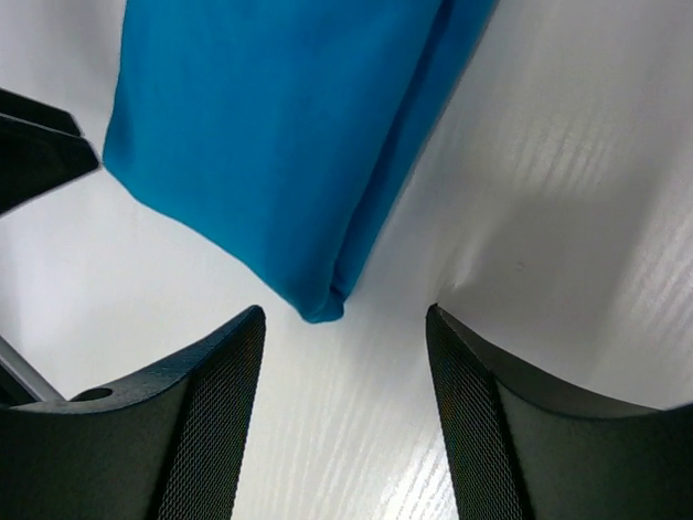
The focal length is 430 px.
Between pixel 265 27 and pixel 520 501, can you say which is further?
pixel 265 27

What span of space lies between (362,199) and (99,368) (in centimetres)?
25.5

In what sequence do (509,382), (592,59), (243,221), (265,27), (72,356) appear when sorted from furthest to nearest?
(72,356)
(243,221)
(265,27)
(592,59)
(509,382)

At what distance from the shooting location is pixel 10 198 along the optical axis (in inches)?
6.38

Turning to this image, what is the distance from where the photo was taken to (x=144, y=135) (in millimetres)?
181

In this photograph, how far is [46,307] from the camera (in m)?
0.33

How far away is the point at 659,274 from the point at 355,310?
0.324ft

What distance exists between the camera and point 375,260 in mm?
159

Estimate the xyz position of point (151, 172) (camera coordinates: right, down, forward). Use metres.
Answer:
(-0.083, -0.037, 0.183)

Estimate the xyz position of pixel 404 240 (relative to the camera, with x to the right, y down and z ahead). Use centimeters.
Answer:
(2.0, -0.7, 15.1)

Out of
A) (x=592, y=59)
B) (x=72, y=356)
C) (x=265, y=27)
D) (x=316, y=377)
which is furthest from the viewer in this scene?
(x=72, y=356)

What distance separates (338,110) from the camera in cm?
12.9

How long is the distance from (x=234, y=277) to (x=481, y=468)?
0.14 meters

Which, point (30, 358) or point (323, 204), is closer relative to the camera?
point (323, 204)

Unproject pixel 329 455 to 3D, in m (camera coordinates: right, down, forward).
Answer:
(-0.008, 0.089, 0.195)

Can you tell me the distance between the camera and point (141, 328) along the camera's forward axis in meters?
0.26

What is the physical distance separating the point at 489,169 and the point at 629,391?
7.6 cm

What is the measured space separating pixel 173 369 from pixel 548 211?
0.11 metres

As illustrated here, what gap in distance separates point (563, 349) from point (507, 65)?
85 millimetres

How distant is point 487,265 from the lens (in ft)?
0.45

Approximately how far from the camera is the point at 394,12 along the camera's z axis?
0.382 feet

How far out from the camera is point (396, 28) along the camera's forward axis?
11.8cm

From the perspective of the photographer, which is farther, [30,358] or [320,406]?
[30,358]
